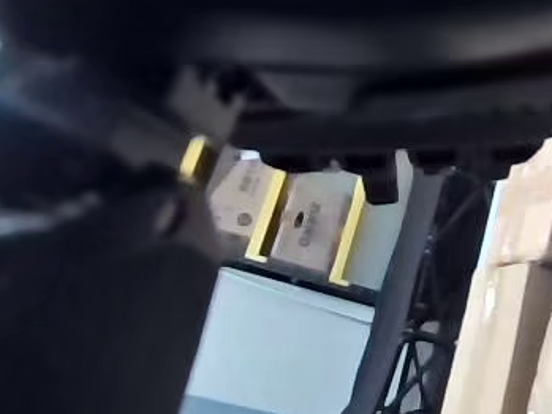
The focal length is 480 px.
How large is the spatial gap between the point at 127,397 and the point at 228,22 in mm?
41

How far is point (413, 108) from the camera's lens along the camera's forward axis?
6.3 cm

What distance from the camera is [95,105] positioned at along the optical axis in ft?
0.189

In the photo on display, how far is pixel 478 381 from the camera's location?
438 mm

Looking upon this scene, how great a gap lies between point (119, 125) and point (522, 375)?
16.86 inches

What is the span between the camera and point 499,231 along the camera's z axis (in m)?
0.491

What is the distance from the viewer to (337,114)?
66 mm

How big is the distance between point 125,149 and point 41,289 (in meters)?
0.017

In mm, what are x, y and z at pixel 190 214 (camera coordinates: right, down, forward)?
(-10, 1, 59)

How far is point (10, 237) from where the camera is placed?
4.7cm

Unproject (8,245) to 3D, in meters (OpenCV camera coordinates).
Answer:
(-0.023, 0.004, 0.047)

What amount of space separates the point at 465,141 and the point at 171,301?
0.157ft

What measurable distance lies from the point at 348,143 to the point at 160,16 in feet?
0.104

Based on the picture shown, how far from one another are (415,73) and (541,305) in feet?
1.355

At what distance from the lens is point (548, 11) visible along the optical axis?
0.048 m

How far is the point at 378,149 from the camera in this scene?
7.5 centimetres

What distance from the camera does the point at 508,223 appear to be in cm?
47.5

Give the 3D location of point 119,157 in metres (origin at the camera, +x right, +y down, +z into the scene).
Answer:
(-0.017, -0.005, 0.056)
